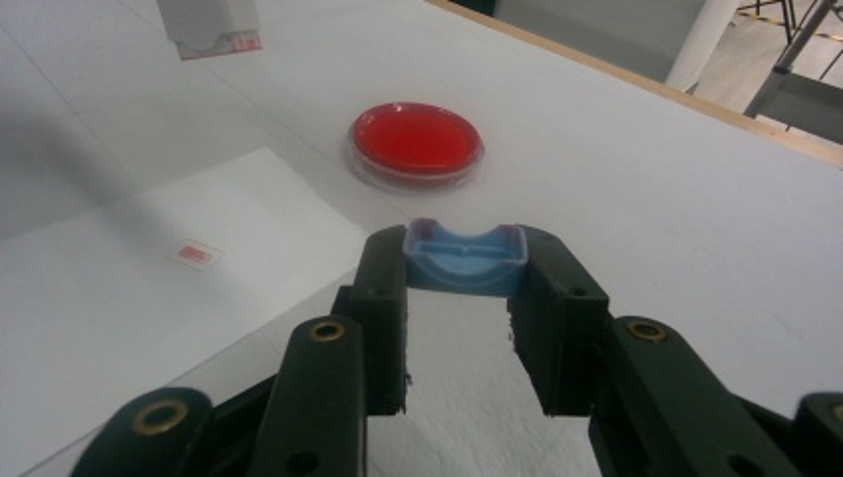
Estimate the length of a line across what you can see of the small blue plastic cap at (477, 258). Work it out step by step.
Physical span ≈ 2.3 cm
Endpoints: (403, 253), (526, 262)
Span in the image = √((526 - 403)² + (262 - 253)²) = 123 px
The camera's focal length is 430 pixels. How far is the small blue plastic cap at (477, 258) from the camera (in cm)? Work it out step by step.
Depth = focal length · physical span / span in the image = 430 · 2.3 / 123 = 8.0 cm
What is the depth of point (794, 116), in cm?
130.6
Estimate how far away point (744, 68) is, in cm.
243.4
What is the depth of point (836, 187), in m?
0.293
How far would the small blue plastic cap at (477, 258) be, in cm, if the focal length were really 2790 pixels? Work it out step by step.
Depth = focal length · physical span / span in the image = 2790 · 2.3 / 123 = 52.2 cm
